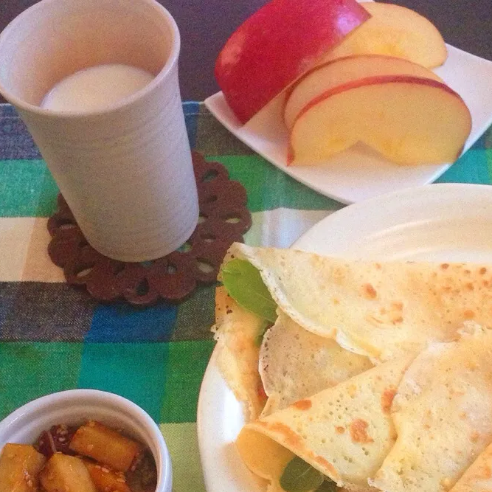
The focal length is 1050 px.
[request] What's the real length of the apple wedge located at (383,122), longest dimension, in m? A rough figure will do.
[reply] About 0.08 m.
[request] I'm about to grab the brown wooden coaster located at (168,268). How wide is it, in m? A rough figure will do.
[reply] About 0.09 m.
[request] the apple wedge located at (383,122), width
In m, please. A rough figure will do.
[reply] About 0.04 m.
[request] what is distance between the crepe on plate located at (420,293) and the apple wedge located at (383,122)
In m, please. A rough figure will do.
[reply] About 0.10 m.
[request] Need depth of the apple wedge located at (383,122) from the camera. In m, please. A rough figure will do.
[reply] About 0.48 m.
